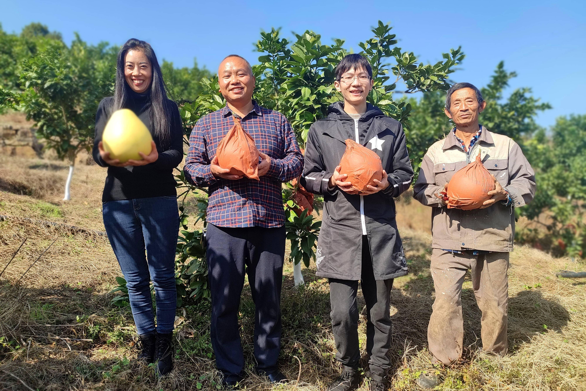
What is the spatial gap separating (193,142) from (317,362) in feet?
6.37

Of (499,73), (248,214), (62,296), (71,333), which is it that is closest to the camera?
(248,214)

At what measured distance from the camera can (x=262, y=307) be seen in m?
2.77

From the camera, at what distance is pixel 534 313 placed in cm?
414

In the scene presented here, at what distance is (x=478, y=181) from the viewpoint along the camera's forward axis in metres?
2.71

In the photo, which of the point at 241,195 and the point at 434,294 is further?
the point at 434,294

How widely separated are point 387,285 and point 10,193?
693 cm

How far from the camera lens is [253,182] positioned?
8.82ft

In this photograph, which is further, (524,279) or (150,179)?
(524,279)

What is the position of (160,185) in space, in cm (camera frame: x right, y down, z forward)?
(-87, -7, 268)

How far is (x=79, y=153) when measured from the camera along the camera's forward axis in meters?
15.4

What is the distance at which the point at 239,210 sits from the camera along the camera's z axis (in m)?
2.61

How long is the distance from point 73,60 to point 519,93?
1777 cm

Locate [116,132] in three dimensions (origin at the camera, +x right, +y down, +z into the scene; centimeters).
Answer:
(-94, -34, 217)

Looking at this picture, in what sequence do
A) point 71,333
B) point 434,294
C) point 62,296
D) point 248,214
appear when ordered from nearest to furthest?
1. point 248,214
2. point 71,333
3. point 62,296
4. point 434,294

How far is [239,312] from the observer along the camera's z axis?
3.53m

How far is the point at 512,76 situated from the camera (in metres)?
9.37

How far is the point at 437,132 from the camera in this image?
374 inches

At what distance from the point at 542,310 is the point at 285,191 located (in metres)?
2.94

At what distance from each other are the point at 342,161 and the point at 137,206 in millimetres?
1353

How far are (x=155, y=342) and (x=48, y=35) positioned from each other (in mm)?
50189

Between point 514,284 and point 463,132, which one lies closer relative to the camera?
point 463,132

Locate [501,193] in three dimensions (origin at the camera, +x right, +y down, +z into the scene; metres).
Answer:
(1.43, -0.02, 2.79)
